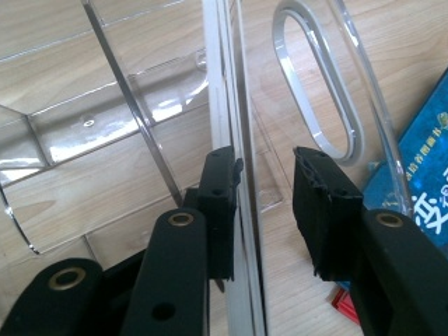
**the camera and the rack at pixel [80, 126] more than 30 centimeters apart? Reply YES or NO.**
NO

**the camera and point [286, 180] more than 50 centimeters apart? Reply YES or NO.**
NO

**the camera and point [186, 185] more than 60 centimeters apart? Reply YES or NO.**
NO

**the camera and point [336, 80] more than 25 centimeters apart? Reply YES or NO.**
NO

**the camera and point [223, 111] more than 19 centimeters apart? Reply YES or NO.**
NO

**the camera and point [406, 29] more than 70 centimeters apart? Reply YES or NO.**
NO

